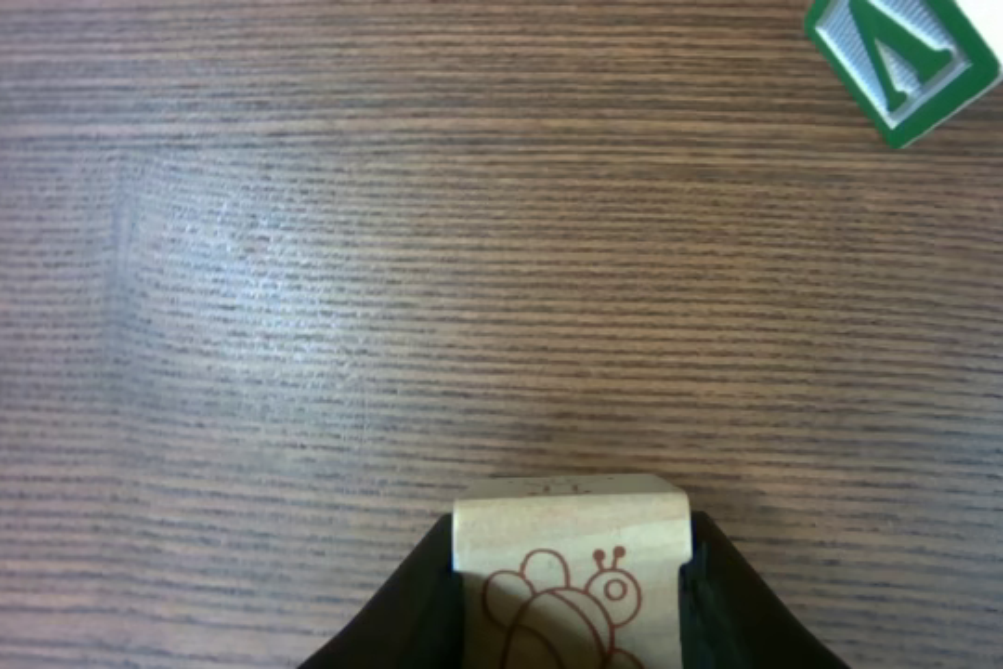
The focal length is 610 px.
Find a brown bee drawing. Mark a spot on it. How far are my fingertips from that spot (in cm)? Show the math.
Where the fingertips would meet: pixel (573, 549), depth ~ 9.5 cm
Brown bee drawing: pixel (560, 619), depth ~ 7.8 cm
Forward = object depth - fingertip depth = 7.8 - 9.5 = -1.7 cm
Right of the fingertips ~ -0.2 cm
Down from the fingertips ~ 0.3 cm
Straight-line distance = sqrt(forward**2 + right**2 + down**2) = sqrt((-1.7)**2 + (-0.2)**2 + 0.3**2) = 1.7 cm
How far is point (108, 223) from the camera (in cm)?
11.4
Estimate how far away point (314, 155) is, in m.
0.113
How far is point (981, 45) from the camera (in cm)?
7.9
